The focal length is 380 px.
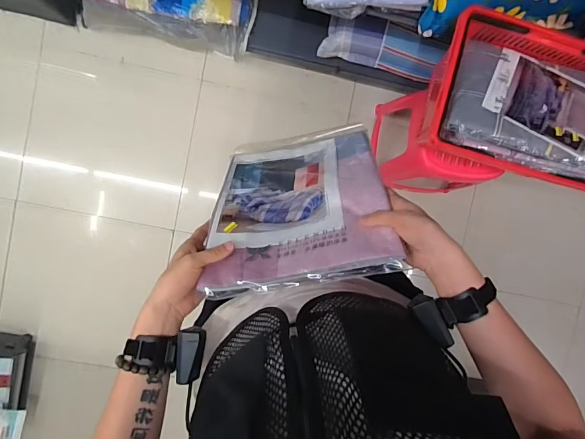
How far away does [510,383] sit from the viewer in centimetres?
43.7

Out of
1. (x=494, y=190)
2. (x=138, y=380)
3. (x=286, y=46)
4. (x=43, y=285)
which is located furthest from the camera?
(x=494, y=190)

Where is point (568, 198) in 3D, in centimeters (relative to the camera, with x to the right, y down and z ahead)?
(125.3, -9.7, 166.8)

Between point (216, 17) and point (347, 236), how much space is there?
3.591ft

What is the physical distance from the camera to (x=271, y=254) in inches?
21.11

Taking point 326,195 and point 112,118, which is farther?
point 112,118

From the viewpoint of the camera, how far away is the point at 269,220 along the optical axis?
60.8cm

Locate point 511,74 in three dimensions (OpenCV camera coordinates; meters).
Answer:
(0.524, -0.347, 0.883)

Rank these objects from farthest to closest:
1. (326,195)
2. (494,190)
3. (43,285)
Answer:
1. (494,190)
2. (43,285)
3. (326,195)

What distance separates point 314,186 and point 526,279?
1651 millimetres

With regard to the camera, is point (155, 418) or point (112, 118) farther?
point (112, 118)

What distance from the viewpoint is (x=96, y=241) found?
1605 mm

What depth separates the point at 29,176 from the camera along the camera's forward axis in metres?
1.52

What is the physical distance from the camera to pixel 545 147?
33.24 inches

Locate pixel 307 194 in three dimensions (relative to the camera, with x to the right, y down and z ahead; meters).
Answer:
(0.026, -0.042, 0.619)

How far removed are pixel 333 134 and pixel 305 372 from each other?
1.760ft

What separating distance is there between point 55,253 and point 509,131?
1.66 m

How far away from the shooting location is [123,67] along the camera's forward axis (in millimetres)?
1485

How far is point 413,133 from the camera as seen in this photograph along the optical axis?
1122mm

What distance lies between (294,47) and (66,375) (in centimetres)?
159.7

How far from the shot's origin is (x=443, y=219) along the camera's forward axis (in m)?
1.59

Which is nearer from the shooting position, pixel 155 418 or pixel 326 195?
pixel 155 418

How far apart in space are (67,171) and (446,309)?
1585mm
